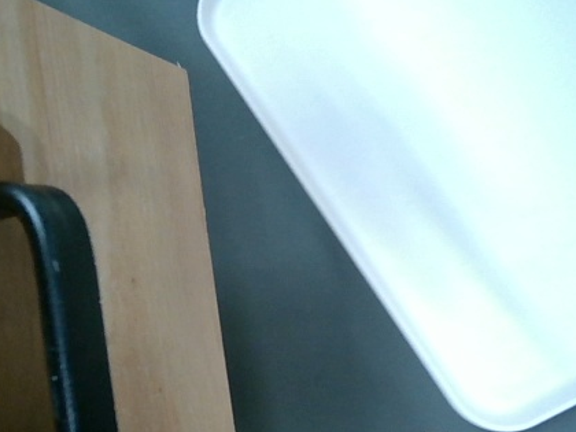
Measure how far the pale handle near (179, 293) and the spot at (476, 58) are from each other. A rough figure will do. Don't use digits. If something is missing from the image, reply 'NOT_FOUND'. NOT_FOUND
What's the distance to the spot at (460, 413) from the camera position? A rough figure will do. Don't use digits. thirteen inches
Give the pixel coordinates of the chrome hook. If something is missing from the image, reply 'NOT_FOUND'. NOT_FOUND
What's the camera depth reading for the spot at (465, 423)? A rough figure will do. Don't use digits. thirteen inches
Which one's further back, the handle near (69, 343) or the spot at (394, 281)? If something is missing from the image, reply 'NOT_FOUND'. the spot at (394, 281)
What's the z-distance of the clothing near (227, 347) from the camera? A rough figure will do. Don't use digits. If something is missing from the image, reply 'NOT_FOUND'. NOT_FOUND
